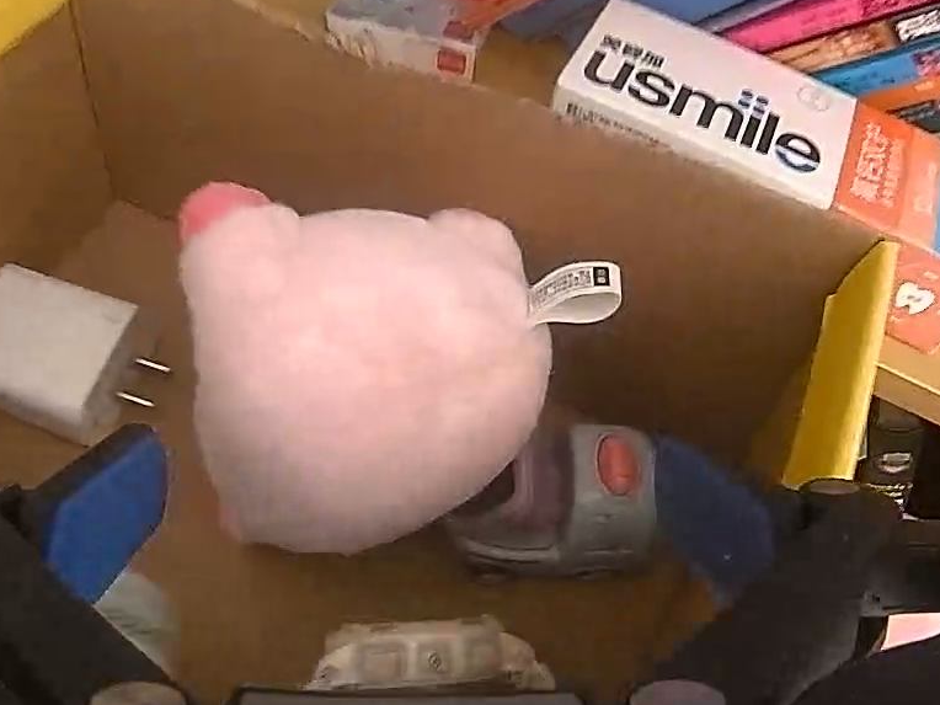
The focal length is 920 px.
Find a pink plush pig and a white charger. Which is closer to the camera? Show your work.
Pink plush pig: at (372, 358), depth ~ 17.4 cm
White charger: at (51, 353), depth ~ 25.3 cm
Compare the depths: 17.4 < 25.3
Answer: pink plush pig
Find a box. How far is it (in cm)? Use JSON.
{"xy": [645, 75], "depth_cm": 26.6}
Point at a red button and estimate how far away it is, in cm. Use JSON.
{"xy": [618, 469], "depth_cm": 22.6}
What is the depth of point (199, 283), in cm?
19.0
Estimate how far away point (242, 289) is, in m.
0.182
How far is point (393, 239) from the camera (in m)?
0.188
